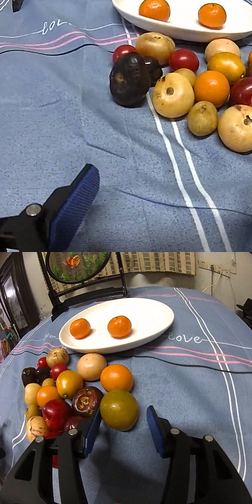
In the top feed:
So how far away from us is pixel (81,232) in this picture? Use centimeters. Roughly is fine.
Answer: Depth: 13 cm.
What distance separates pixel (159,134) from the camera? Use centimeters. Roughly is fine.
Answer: That's 18 cm.
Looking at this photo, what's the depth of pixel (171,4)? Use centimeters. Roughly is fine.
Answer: 36 cm.
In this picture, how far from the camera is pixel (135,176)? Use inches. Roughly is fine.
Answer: Looks like 6 in.
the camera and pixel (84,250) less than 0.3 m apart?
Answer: Yes
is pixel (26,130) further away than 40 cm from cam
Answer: No
